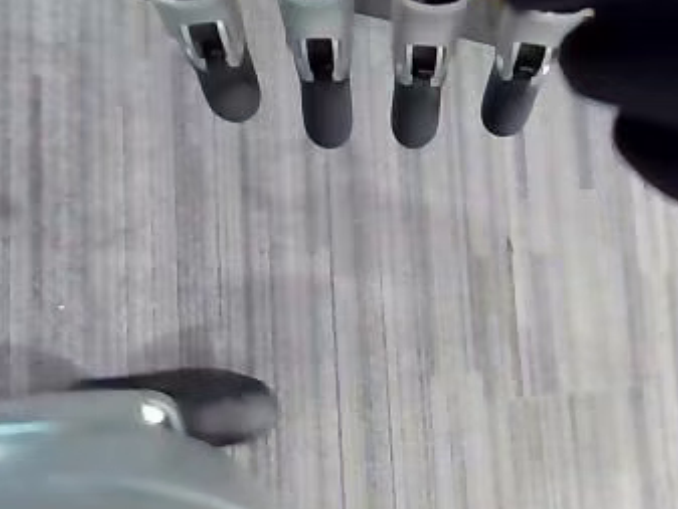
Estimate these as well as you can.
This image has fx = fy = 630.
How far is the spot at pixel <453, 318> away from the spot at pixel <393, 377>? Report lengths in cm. About 10.6 centimetres
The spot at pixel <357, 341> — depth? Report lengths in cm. About 66.8 centimetres
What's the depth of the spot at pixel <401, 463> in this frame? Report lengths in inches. About 26.2 inches
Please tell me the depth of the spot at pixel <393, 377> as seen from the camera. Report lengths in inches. About 26.7 inches
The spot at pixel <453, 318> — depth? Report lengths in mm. About 726 millimetres
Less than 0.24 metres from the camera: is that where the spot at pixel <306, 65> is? Yes
